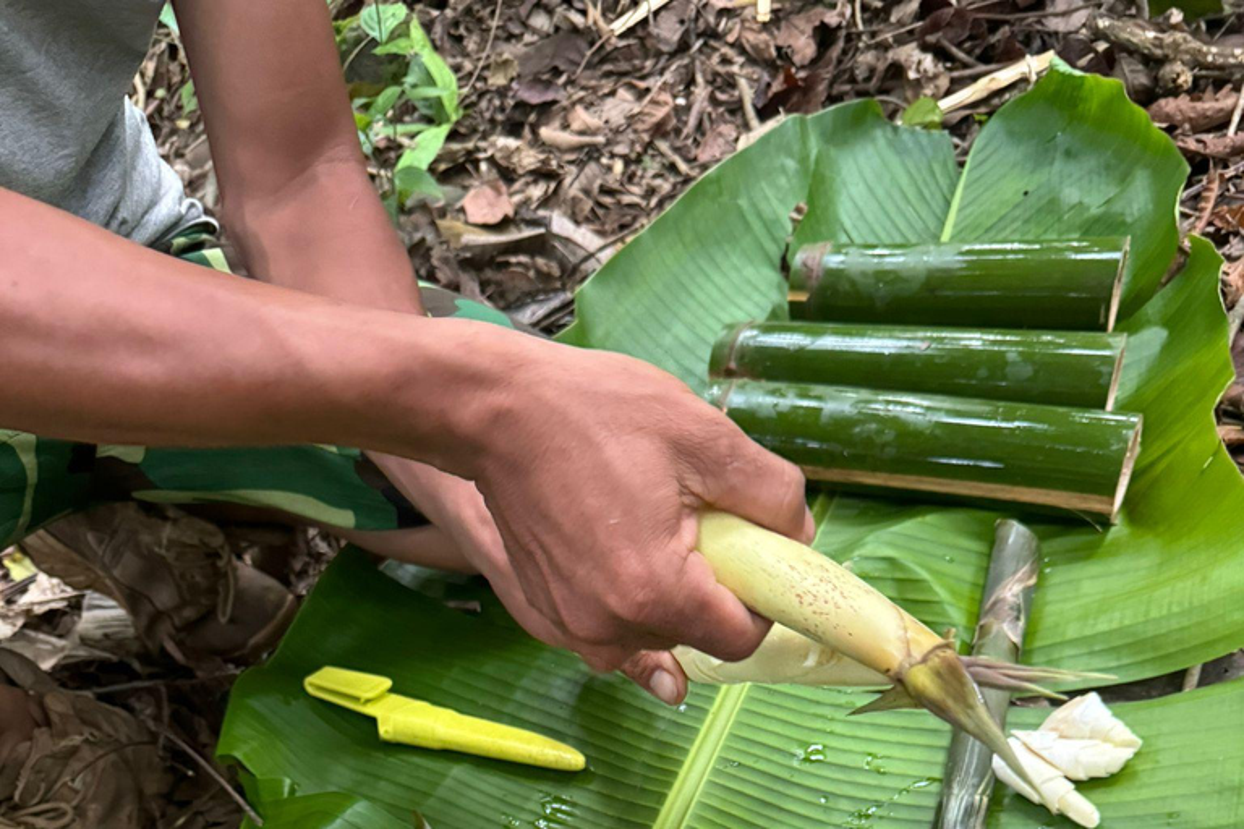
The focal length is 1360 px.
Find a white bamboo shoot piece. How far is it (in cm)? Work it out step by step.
Location: (1076, 755)
Opposite edges: (1011, 732), (1124, 763)
Size in the image = √((1124 − 1011)² + (763 − 732)²) = 117 px
True size ≈ 5.5 cm
Depth = focal length × true size ÷ size in the image = 1360 × 5.5 ÷ 117 = 63.9 cm
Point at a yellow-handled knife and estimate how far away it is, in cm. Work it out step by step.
Location: (436, 722)
Opposite edges: (303, 680), (582, 768)
Size in the image = √((582 − 303)² + (768 − 680)²) = 293 px
True size ≈ 15.3 cm
Depth = focal length × true size ÷ size in the image = 1360 × 15.3 ÷ 293 = 71.0 cm
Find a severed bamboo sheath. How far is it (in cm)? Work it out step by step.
Location: (943, 442)
Opposite edges: (707, 397), (1131, 468)
Size in the image = √((1131 − 707)² + (468 − 397)²) = 430 px
True size ≈ 23.7 cm
Depth = focal length × true size ÷ size in the image = 1360 × 23.7 ÷ 430 = 75.0 cm
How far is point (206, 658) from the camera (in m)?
0.872
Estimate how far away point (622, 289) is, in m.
0.874
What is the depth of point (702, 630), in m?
0.537
